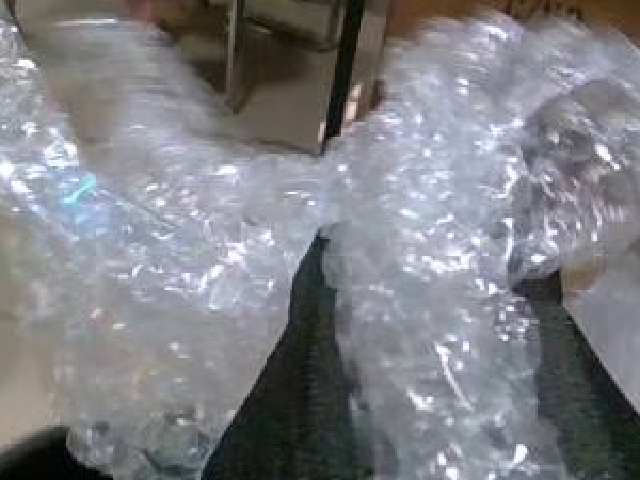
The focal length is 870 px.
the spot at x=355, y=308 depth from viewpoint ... 78 millimetres
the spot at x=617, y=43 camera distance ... 112 millimetres
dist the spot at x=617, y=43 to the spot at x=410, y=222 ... 47 millimetres
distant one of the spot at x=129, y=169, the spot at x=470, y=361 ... the spot at x=129, y=169
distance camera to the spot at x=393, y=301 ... 77 millimetres
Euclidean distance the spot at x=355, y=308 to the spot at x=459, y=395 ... 14 millimetres
